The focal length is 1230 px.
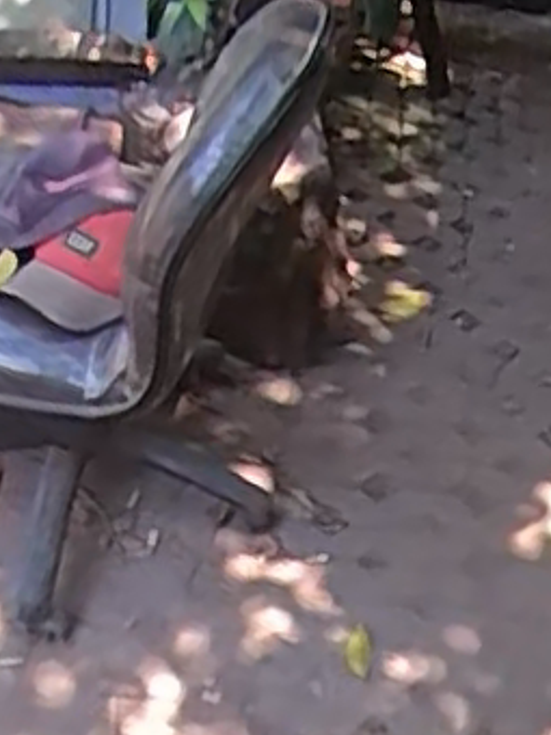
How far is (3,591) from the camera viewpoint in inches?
67.93

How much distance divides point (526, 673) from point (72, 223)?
83.6cm

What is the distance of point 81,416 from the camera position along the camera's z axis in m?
1.520

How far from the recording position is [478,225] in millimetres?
2390

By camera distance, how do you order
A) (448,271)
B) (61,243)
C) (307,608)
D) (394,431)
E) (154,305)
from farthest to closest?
(448,271) → (394,431) → (307,608) → (61,243) → (154,305)

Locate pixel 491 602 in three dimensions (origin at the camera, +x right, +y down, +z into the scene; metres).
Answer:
(0.305, 0.331, 1.720)

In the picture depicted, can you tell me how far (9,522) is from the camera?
180.8cm

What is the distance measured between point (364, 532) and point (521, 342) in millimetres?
539

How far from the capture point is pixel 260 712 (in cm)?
160.0

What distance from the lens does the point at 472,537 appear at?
5.937 feet

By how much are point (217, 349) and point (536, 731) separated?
795 mm

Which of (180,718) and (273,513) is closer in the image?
(180,718)

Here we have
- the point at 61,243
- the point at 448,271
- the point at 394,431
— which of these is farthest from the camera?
the point at 448,271

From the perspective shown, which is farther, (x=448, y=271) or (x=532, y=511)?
(x=448, y=271)

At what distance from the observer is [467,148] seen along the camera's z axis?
253.7cm

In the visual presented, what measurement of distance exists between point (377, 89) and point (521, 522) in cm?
127.5

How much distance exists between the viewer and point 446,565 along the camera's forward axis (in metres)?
1.747

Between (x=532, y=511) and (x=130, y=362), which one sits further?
(x=532, y=511)

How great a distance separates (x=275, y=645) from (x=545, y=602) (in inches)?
15.24

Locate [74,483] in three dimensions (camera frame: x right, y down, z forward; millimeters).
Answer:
(-287, 167, 1833)

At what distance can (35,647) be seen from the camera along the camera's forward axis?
1661 millimetres

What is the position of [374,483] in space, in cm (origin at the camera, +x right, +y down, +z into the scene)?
(15.3, 17.7, 187.8)

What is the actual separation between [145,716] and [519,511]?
2.085 ft
